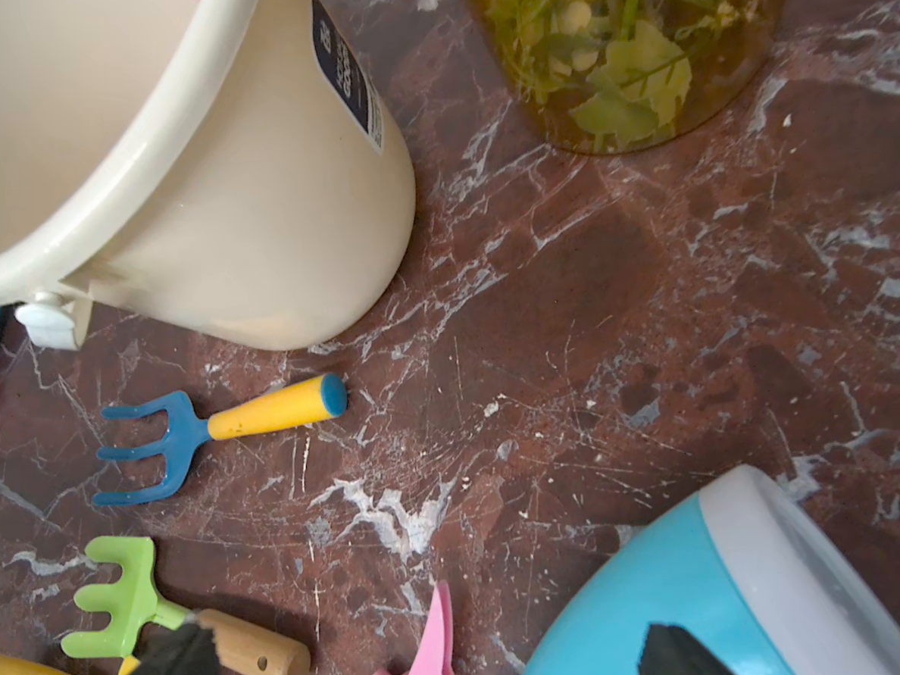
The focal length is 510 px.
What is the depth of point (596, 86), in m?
0.245
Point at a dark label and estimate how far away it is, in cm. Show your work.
Position in the image: (354, 89)
Edges: (313, 22), (383, 139)
Size in pixels = sqrt((383 - 313)**2 + (139 - 22)**2) = 136 px
Physical size ~ 6.3 cm
Depth = focal length * physical size / size in pixels = 510 * 6.3 / 136 = 23.6 cm
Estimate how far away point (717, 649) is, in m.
0.143
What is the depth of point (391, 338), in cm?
32.1
